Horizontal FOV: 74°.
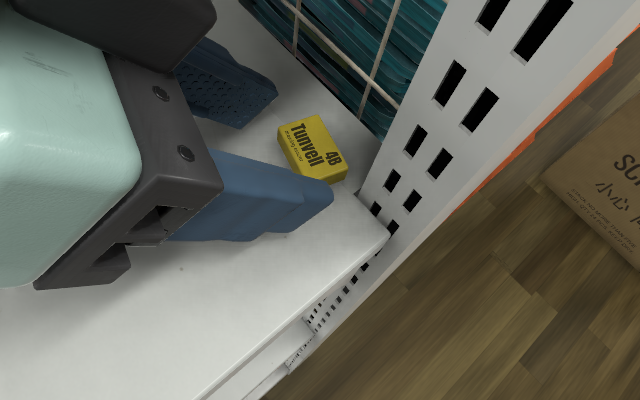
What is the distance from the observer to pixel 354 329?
110.0cm

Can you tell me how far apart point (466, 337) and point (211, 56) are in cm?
113.9

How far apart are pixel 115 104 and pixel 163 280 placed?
11.4 cm

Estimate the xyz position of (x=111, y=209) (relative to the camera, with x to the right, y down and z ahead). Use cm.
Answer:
(-4.4, 0.2, 8.9)

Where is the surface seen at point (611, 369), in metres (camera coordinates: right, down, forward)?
(0.786, 0.457, 1.142)

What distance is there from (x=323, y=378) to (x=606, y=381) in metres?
0.759

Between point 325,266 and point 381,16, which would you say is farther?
point 381,16

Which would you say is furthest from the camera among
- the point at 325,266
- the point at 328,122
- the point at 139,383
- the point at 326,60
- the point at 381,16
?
the point at 326,60

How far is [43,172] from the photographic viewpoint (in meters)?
0.067

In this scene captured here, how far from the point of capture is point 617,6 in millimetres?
83

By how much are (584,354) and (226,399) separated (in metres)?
1.098

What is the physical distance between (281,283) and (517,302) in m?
1.182

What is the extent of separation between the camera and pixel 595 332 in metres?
1.182

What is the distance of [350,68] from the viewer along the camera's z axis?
0.337 metres

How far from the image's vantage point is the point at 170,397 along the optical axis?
162 millimetres

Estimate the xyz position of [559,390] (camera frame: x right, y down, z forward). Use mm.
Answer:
(622, 494, 1099)

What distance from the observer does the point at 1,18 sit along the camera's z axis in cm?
7.3

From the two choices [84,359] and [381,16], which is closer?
[84,359]

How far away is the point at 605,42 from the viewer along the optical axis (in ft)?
0.342

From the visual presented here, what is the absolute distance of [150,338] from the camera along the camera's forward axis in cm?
17.1

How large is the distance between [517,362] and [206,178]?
1.237 metres

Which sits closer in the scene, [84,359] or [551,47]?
[551,47]

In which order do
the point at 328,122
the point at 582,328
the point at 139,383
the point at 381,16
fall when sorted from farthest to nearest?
the point at 582,328
the point at 381,16
the point at 328,122
the point at 139,383
